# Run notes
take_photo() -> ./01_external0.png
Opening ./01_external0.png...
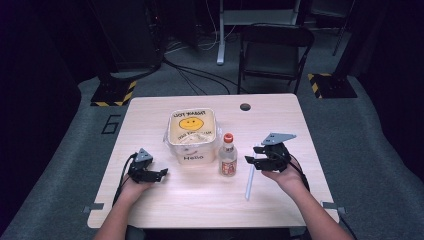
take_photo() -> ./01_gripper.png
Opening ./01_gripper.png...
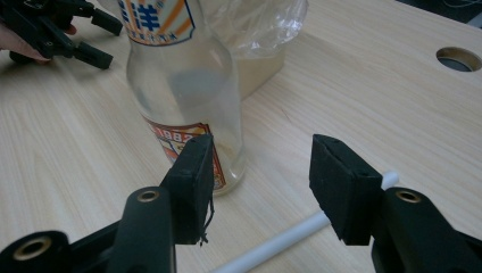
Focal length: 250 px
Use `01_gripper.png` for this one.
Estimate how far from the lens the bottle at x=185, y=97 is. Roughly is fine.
about 5in
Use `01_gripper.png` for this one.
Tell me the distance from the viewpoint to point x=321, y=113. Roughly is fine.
about 11in
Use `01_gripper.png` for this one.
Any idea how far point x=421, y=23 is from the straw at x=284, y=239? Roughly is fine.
about 15in
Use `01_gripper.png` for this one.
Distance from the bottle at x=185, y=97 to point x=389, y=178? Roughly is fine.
about 7in
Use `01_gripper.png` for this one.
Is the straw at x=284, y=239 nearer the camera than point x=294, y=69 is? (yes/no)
yes
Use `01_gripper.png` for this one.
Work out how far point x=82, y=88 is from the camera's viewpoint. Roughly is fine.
about 12in
